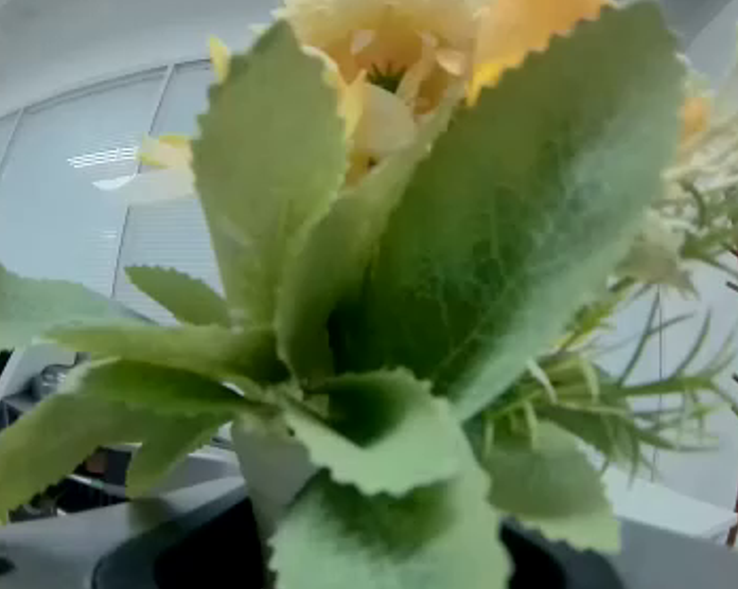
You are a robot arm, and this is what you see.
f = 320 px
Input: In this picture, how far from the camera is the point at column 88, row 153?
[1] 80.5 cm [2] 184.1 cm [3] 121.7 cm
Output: 3
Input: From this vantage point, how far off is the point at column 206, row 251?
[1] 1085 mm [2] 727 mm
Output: 1
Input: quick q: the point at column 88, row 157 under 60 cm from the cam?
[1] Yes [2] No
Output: 2
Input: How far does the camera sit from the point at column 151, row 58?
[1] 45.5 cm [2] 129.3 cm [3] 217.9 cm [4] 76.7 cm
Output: 2
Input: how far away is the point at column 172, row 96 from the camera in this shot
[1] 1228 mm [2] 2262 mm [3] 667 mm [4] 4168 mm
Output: 1
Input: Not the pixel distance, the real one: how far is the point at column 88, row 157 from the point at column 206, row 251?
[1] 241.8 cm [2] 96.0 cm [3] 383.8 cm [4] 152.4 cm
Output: 2
